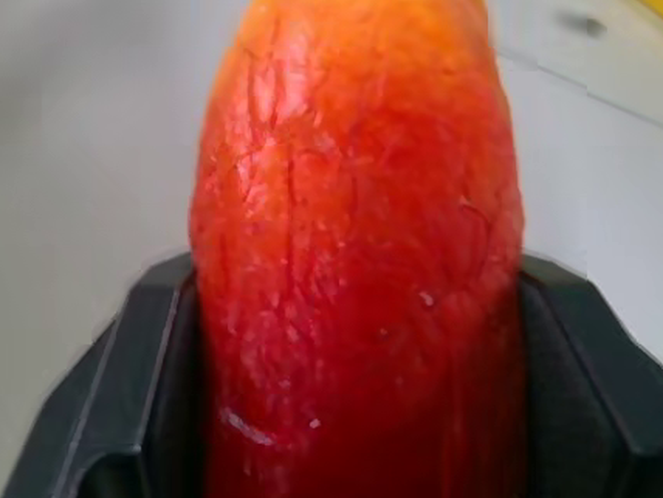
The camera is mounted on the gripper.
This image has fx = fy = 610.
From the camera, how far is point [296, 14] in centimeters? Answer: about 7.6 centimetres
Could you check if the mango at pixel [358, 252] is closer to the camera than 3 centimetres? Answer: no
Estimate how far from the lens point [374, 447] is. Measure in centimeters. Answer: about 6.3 centimetres
